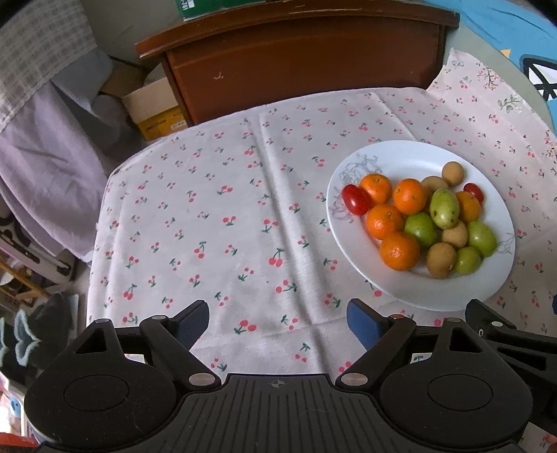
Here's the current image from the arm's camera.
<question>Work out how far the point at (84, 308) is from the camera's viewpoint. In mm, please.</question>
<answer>587</answer>
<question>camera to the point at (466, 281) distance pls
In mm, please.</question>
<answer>173</answer>
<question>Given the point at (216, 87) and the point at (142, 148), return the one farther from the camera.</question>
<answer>point at (142, 148)</answer>
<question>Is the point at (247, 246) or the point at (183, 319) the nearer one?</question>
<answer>point at (183, 319)</answer>
